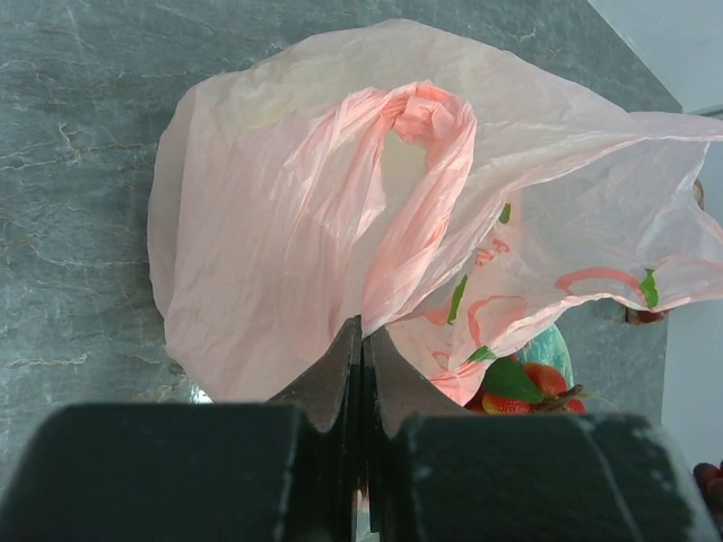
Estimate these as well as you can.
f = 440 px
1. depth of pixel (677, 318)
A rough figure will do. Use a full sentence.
Pixel (677, 318) appears at a camera distance of 79cm.
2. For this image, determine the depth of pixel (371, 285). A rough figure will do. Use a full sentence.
The estimated depth of pixel (371, 285) from the camera is 14cm.
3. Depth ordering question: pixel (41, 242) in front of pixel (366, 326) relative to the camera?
no
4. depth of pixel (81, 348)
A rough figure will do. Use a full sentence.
The distance between the lens and pixel (81, 348) is 25cm.
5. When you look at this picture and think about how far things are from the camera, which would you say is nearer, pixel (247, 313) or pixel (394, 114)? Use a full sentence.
Of the two, pixel (247, 313) and pixel (394, 114), the one nearest the camera is pixel (394, 114).
